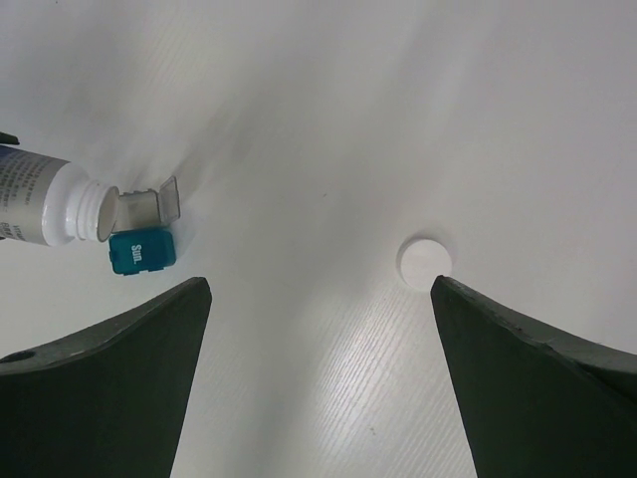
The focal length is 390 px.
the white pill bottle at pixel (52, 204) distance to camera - 21 cm.
